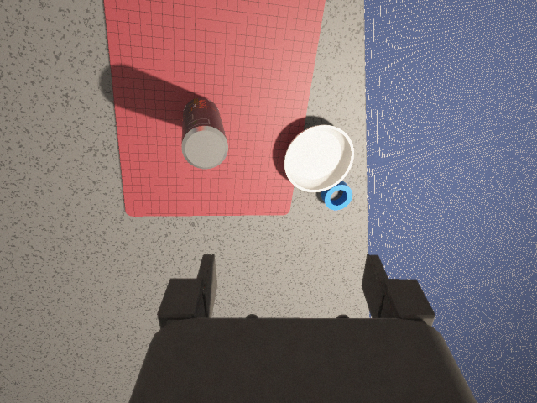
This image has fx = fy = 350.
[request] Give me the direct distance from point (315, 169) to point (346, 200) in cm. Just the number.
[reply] 8
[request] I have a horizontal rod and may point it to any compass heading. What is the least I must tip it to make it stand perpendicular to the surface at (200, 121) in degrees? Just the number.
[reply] 0
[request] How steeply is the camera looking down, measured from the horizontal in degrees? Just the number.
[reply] 57
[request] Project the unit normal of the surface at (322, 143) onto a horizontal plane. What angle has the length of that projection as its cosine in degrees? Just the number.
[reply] 90
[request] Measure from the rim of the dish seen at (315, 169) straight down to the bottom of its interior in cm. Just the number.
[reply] 2
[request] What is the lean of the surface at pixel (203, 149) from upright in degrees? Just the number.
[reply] 90
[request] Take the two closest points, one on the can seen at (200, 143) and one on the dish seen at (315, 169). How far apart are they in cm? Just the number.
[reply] 11
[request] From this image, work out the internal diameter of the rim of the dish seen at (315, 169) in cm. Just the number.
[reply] 11
